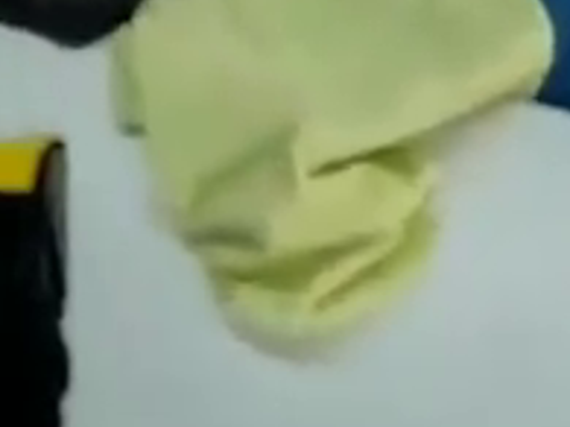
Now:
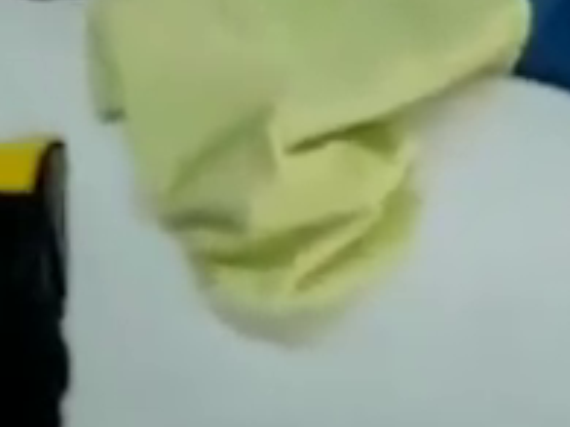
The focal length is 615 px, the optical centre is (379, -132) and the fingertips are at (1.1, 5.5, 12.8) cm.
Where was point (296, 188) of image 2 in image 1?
[316, 209]
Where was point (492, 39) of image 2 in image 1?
[515, 65]
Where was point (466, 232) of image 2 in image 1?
[483, 256]
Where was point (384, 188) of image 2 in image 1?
[402, 211]
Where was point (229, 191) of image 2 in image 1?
[249, 209]
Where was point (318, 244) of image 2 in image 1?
[337, 265]
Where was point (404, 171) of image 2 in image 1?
[423, 194]
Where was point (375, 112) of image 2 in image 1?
[397, 136]
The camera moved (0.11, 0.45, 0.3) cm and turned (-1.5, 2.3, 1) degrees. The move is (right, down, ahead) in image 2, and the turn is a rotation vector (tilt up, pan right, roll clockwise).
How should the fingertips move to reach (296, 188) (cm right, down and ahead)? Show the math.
Match in image 1: (316, 209)
Lens distortion: too large to triangulate
Estimated depth ≈ 23.3 cm
Right of the camera ≈ -3.5 cm
Down from the camera ≈ 13.5 cm
From the fingertips = (right, down, depth) − fingertips = (-3.5, 13.5, 23.3) − (1.1, 5.5, 12.8) = (-4.6, 8.0, 10.5) cm
Would closing now pinch that exact spot? no
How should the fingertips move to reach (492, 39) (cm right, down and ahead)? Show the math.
Match in image 1: (515, 65)
Lens distortion: too large to triangulate
Estimated depth ≈ 30.5 cm
Right of the camera ≈ 5.8 cm
Down from the camera ≈ 8.8 cm
From the fingertips = (right, down, depth) − fingertips = (5.8, 8.8, 30.5) − (1.1, 5.5, 12.8) = (4.7, 3.3, 17.7) cm
Would closing now pinch that exact spot? no
